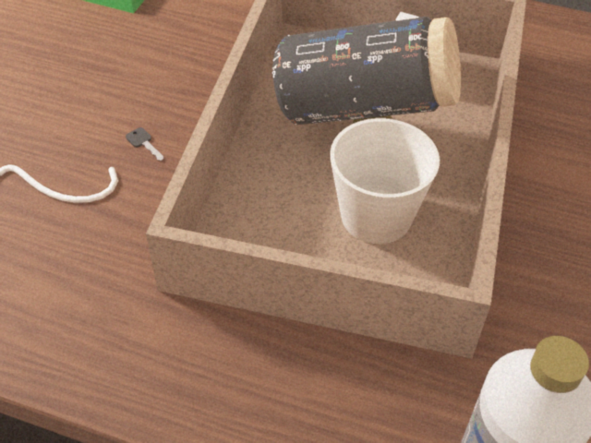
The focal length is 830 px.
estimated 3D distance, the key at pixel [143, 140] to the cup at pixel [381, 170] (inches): 9.1
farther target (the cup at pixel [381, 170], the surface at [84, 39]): surface at [84, 39]
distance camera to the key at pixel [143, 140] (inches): 31.1
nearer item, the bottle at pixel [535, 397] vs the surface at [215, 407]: bottle at pixel [535, 397]
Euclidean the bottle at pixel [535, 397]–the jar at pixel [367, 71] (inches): 12.7
